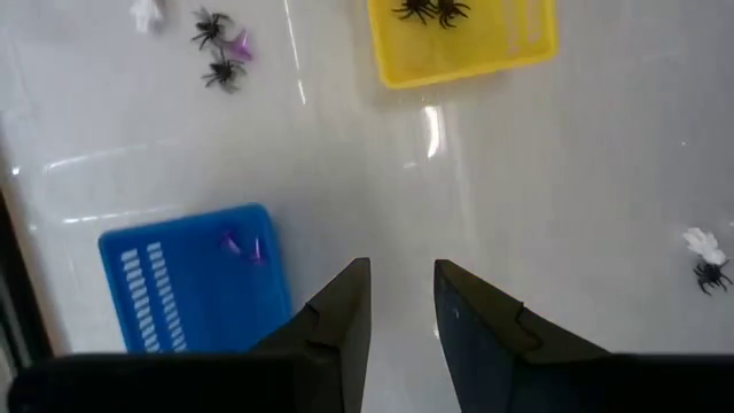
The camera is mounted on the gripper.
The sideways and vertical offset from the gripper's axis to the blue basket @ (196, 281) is 15 centimeters left and 10 centimeters down.
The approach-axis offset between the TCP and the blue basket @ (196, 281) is 16 centimeters.
